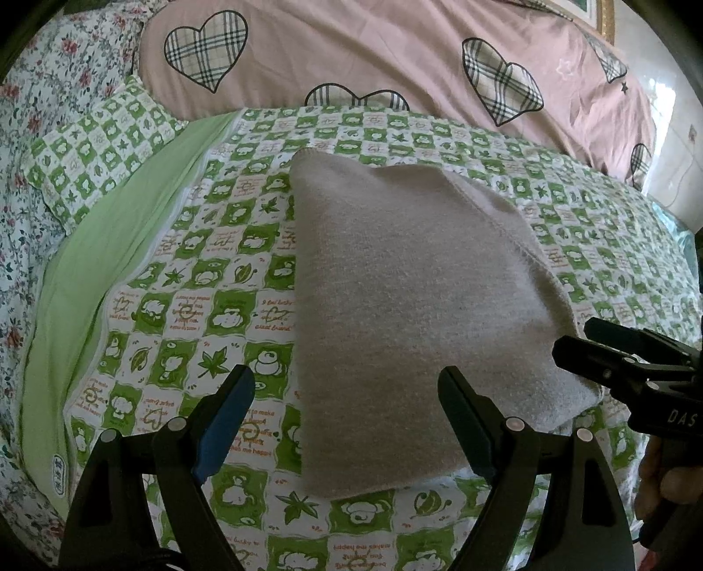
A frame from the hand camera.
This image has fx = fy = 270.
Prompt: Looking at this photo, is the spot at (269, 490) farther from the camera than the spot at (384, 189)?
Response: nope

Prompt: Between the spot at (384, 189) and the spot at (436, 84), what's the distance?
Response: 37.1 centimeters

Prompt: Need the camera-distance difference: the spot at (237, 180) minus the spot at (371, 389).
Response: 18.4 centimeters

Prompt: Camera distance of the spot at (206, 427)?
Response: 6.8 centimeters

Prompt: dist the spot at (206, 427) to the spot at (371, 389)?
Response: 10.5 centimeters

Prompt: Is the spot at (436, 84) less than 20 centimeters from the camera?
Response: nope

Prompt: camera to the spot at (161, 176) distance pls
Response: 35.6 centimeters

